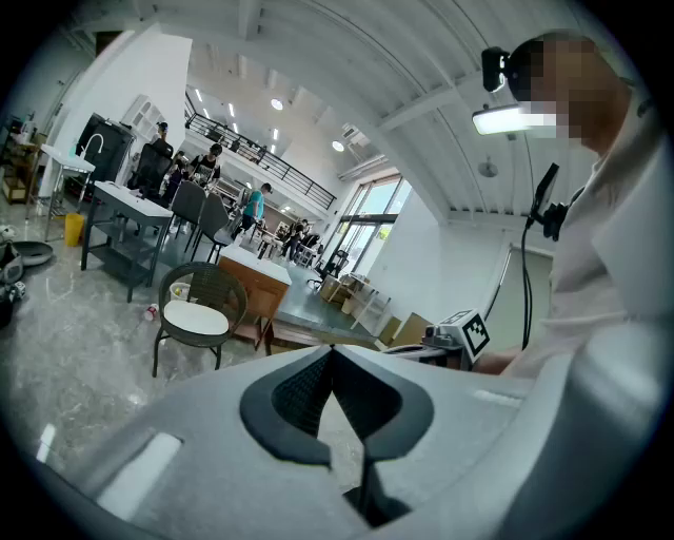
**Question:** Depth estimate for the cushion at pixel x=195, y=316, please.
A: 1.7 m
B: 0.8 m
**Answer:** B

**Question:** Would you say point x=424, y=152 sits under 3 m away from the camera?
A: No
B: Yes
**Answer:** B

**Question:** Checking: how far is point x=455, y=288 from my camera right now?
A: 1.5 m
B: 3.0 m
C: 1.0 m
D: 2.1 m
**Answer:** D

**Question:** Please determine whether point x=229, y=282 is closer to the camera than point x=249, y=252.
A: Yes
B: No
**Answer:** A

**Question:** Does point x=431, y=302 appear closer to the camera than point x=214, y=292 in this picture?
A: No
B: Yes
**Answer:** A

**Question:** What's the camera's distance to point x=435, y=293?
A: 0.6 m
B: 1.2 m
C: 2.3 m
**Answer:** C

